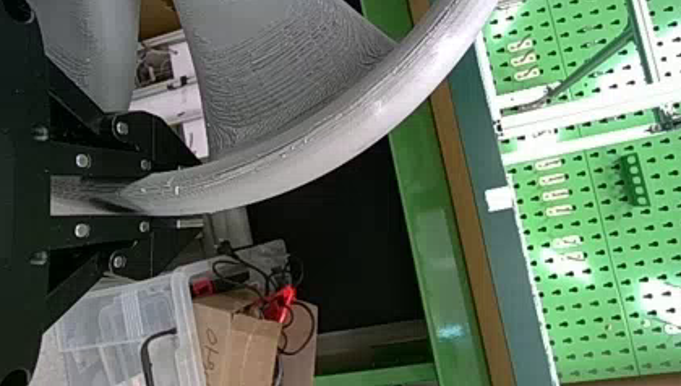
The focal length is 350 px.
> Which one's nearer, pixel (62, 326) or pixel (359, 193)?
Pixel (62, 326)
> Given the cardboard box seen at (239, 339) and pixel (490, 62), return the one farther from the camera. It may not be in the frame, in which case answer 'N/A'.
Pixel (490, 62)
